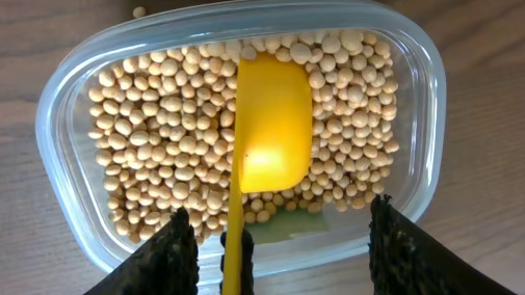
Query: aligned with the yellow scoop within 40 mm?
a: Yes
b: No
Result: a
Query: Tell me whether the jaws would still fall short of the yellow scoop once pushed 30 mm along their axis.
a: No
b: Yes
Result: b
